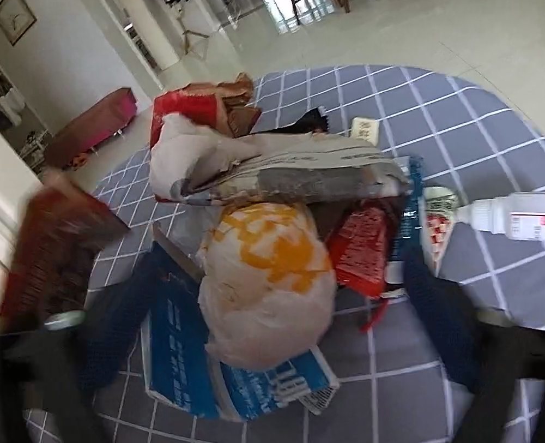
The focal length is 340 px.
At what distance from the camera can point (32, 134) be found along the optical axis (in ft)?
9.793

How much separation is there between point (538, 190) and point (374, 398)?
146mm

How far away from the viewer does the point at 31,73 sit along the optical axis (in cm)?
255.7

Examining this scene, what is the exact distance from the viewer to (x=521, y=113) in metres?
0.965

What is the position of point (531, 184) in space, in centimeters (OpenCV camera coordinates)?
(15.4, -1.4, 15.7)

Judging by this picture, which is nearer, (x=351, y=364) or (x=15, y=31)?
(x=351, y=364)

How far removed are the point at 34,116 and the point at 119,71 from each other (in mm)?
1232

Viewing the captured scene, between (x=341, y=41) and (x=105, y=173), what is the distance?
2063mm

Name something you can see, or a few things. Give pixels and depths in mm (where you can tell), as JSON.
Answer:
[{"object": "grey paper bag", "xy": [279, 173]}, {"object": "small white packet", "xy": [365, 129], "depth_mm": 252}, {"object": "white bottle", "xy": [519, 216]}]

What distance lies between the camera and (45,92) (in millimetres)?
2736

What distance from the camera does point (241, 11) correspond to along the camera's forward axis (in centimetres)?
395.1

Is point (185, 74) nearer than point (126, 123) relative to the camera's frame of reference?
No

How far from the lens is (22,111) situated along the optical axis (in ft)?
9.148

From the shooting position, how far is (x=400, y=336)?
154 mm

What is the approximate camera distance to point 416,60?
147.9 centimetres

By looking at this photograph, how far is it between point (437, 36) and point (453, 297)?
1.978m

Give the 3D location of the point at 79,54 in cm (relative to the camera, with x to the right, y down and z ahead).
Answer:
(-185.9, -147.5, 251.6)
